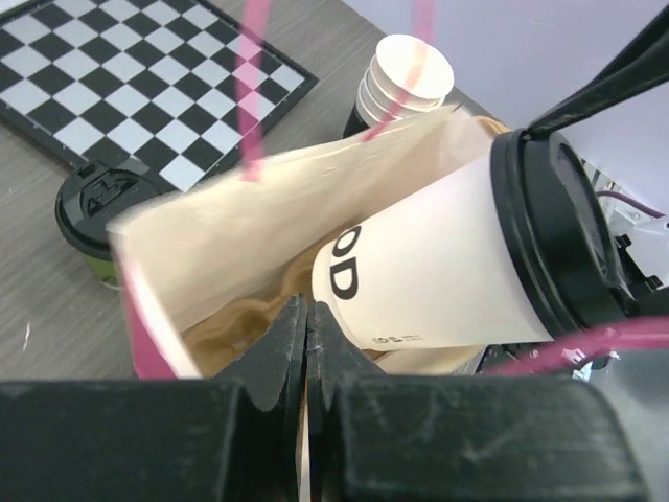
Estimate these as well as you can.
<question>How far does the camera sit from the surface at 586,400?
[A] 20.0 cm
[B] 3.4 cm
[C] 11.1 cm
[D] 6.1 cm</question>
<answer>B</answer>
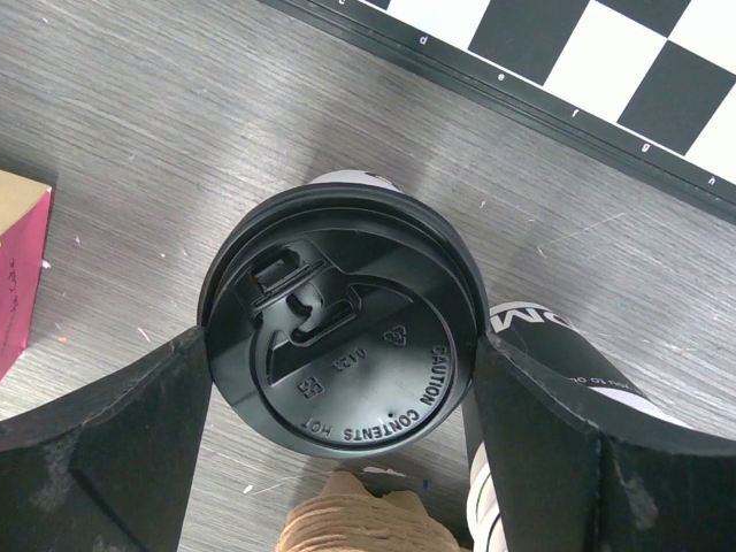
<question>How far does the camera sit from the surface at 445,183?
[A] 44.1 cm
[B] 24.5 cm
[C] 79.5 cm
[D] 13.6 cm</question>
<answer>B</answer>
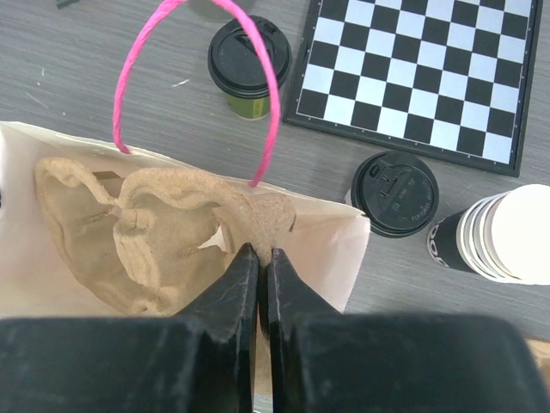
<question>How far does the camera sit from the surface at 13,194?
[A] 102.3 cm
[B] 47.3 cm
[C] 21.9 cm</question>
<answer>C</answer>
